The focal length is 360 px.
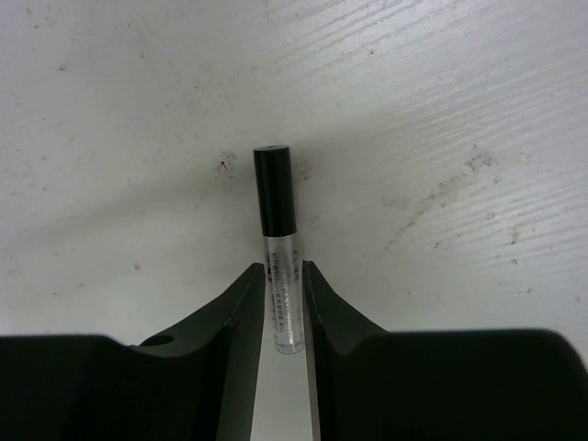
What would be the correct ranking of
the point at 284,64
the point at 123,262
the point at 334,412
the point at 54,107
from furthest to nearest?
the point at 123,262
the point at 54,107
the point at 284,64
the point at 334,412

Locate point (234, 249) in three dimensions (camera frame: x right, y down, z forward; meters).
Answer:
(-0.027, 0.012, 0.161)

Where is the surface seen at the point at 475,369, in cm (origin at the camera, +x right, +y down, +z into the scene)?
(1.6, 1.3, 3.2)

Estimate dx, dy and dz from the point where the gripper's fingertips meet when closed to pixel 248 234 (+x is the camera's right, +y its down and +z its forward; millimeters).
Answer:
(-15, -14, 8)

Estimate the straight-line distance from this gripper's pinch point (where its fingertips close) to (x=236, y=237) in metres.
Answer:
0.026

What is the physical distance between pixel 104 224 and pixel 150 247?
0.024 meters

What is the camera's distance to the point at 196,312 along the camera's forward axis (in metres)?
0.093

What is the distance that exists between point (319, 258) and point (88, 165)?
11.0 centimetres

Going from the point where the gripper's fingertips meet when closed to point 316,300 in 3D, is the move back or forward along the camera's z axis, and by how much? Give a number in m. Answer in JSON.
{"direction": "back", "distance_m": 0.049}

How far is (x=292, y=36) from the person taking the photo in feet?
0.423

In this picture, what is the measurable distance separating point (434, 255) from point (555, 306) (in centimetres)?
5.3

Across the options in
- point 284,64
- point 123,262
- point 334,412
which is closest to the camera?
point 334,412

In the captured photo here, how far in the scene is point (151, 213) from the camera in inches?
6.39

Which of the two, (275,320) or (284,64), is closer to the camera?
(284,64)

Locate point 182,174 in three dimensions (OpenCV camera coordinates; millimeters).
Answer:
(-48, -21, 153)

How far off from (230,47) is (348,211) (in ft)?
0.252

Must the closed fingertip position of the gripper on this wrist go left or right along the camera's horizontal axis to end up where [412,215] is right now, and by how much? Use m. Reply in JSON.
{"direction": "right", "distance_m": 0.051}

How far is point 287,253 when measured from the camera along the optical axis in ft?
0.475

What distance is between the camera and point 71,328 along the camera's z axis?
0.194 metres

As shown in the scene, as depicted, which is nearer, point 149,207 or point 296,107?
point 296,107

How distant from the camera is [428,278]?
0.495ft

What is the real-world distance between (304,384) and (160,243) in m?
0.098

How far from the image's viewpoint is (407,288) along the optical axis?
0.154 metres

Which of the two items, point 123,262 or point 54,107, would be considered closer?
point 54,107

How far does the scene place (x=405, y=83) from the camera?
5.04 inches

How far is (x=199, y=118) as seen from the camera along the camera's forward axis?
0.145 meters
